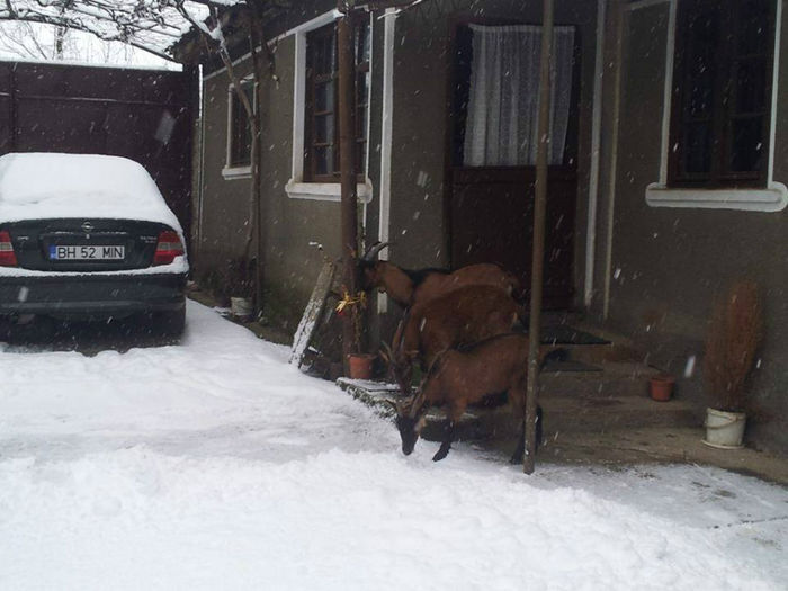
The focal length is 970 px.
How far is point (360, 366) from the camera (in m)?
7.242
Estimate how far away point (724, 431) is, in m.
5.992
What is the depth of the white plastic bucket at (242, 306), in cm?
1073.4
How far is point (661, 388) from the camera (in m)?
6.660
